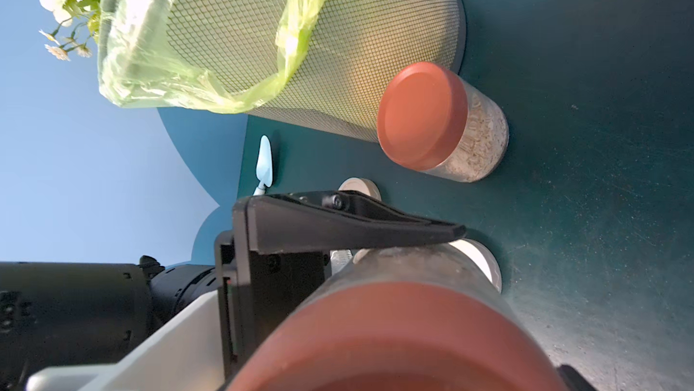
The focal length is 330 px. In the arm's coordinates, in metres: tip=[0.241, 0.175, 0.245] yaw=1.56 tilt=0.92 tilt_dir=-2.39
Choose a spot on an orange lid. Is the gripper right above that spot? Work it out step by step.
Orange lid: at (423, 104)
Where the gripper would land: (587, 306)
Gap right in the picture ≈ -0.081 m
Gap up in the picture ≈ 0.149 m
Picture right, in the arm's axes = (cos(yaw), sin(yaw)) = (cos(1.56), sin(1.56)) = (0.011, 1.000)
Picture up, in the arm's axes = (-sin(yaw), cos(yaw)) = (-1.000, 0.011)
Move = gap right × picture right + gap up × picture up = -0.081 × (0.011, 1.000) + 0.149 × (-1.000, 0.011) = (-0.150, -0.079) m
Goal = tip + move = (0.241, 0.175) + (-0.150, -0.079) = (0.091, 0.096) m
Length of the move = √((-0.150)² + (-0.079)²) = 0.170 m
Lined up (within 0.02 m)? 0.170 ≥ 0.02, so no
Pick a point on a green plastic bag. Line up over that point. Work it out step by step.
Green plastic bag: at (146, 76)
Where the gripper would land: (587, 306)
Gap right in the picture ≈ -0.171 m
Gap up in the picture ≈ 0.137 m
Picture right, in the arm's axes = (cos(yaw), sin(yaw)) = (cos(1.56), sin(1.56)) = (0.011, 1.000)
Picture up, in the arm's axes = (-sin(yaw), cos(yaw)) = (-1.000, 0.011)
Move = gap right × picture right + gap up × picture up = -0.171 × (0.011, 1.000) + 0.137 × (-1.000, 0.011) = (-0.139, -0.169) m
Goal = tip + move = (0.241, 0.175) + (-0.139, -0.169) = (0.102, 0.006) m
Length of the move = √((-0.139)² + (-0.169)²) = 0.219 m
Lined up already (within 0.02 m)? 0.219 ≥ 0.02, so no
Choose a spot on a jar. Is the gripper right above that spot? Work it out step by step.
Jar: at (442, 128)
Where the gripper would land: (587, 306)
Gap right in the picture ≈ -0.063 m
Gap up in the picture ≈ 0.126 m
Picture right, in the arm's axes = (cos(yaw), sin(yaw)) = (cos(1.56), sin(1.56)) = (0.011, 1.000)
Picture up, in the arm's axes = (-sin(yaw), cos(yaw)) = (-1.000, 0.011)
Move = gap right × picture right + gap up × picture up = -0.063 × (0.011, 1.000) + 0.126 × (-1.000, 0.011) = (-0.127, -0.062) m
Goal = tip + move = (0.241, 0.175) + (-0.127, -0.062) = (0.114, 0.113) m
Length of the move = √((-0.127)² + (-0.062)²) = 0.141 m
Lined up (within 0.02 m)? 0.141 ≥ 0.02, so no
